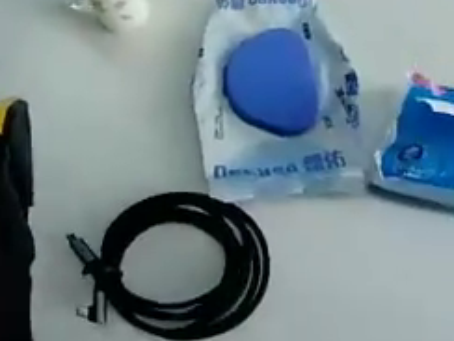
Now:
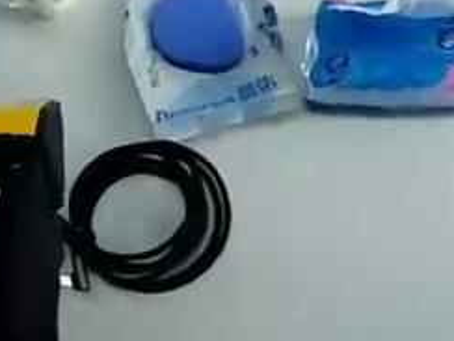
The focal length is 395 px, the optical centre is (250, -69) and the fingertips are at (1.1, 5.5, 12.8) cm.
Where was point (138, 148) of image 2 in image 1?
[182, 197]
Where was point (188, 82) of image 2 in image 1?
[253, 140]
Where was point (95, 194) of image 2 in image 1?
[130, 236]
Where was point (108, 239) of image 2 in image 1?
[137, 282]
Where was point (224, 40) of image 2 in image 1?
[298, 101]
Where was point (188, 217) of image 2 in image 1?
[226, 276]
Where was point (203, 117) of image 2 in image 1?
[262, 181]
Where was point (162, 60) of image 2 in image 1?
[230, 111]
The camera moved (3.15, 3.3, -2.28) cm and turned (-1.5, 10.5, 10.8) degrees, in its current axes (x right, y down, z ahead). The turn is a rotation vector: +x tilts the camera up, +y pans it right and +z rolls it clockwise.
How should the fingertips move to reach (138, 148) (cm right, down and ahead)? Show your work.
In image 1: (182, 197)
Lens distortion: too large to triangulate
Depth by eye: about 24.3 cm
Right of the camera: about -8.0 cm
Down from the camera: about 15.4 cm
Offset = (right, down, depth) - fingertips = (-8.0, 15.4, 24.3) - (1.1, 5.5, 12.8) = (-9.1, 9.9, 11.5) cm
Between the fingers? no
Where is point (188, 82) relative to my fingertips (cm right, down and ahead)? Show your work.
In image 1: (253, 140)
Lens distortion: too large to triangulate
Depth by eye: about 29.0 cm
Right of the camera: about -4.9 cm
Down from the camera: about 11.8 cm
Offset = (right, down, depth) - fingertips = (-4.9, 11.8, 29.0) - (1.1, 5.5, 12.8) = (-6.0, 6.3, 16.2) cm
Between the fingers? no
